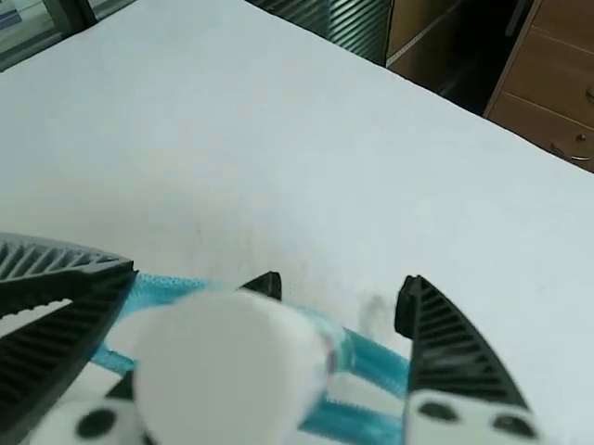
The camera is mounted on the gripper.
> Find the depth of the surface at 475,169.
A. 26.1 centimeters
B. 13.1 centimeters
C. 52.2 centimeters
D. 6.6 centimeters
C
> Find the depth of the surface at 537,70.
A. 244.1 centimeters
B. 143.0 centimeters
B
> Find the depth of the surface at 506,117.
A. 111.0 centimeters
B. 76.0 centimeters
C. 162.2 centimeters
C
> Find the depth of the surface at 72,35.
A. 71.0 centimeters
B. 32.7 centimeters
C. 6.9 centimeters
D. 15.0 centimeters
A
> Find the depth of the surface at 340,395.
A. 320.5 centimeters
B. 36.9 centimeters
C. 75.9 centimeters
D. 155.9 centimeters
B
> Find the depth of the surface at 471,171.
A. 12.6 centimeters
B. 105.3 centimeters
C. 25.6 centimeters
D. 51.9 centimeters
D
